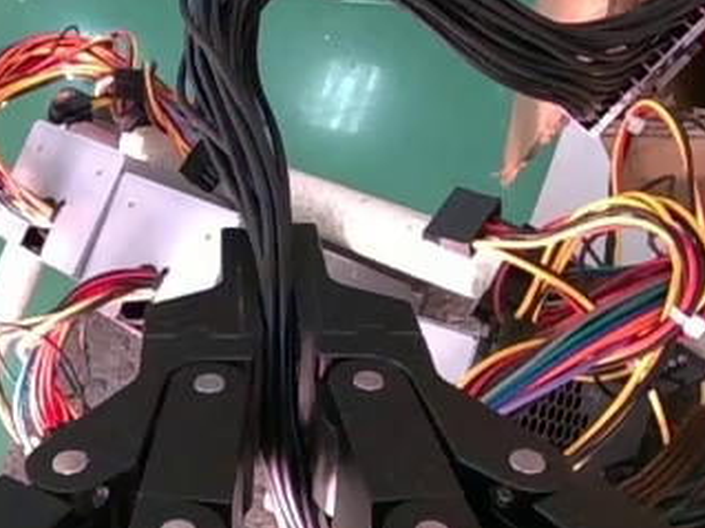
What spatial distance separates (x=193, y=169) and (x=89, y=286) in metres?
0.10

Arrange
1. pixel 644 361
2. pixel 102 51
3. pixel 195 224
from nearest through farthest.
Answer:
pixel 644 361 → pixel 195 224 → pixel 102 51

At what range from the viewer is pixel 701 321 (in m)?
0.24

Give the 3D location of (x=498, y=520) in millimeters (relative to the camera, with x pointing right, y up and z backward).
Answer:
(16, -29, -114)

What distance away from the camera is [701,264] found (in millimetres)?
250

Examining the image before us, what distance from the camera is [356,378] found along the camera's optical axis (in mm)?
127

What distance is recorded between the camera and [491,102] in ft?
4.70

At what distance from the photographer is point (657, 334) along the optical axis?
24.9 cm

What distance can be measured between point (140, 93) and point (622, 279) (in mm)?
297

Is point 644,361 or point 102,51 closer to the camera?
point 644,361

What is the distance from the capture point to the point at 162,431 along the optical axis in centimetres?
11.3

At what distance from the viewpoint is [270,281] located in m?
0.15

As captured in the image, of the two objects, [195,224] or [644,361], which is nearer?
[644,361]

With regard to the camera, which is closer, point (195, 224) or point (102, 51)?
point (195, 224)

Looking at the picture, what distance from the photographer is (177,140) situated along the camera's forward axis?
47.5 cm

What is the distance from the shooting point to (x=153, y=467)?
0.347ft

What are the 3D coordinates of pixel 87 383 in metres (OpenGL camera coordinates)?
(-0.121, -0.054, -0.425)

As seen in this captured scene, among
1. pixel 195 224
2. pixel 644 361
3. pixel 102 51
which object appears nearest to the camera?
pixel 644 361

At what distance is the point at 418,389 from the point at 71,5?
2244 millimetres

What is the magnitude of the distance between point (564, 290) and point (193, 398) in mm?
181

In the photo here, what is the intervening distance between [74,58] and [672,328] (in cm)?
37.3

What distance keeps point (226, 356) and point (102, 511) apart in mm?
33

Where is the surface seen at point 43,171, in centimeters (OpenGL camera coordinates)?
(-15.1, 4.5, -45.3)
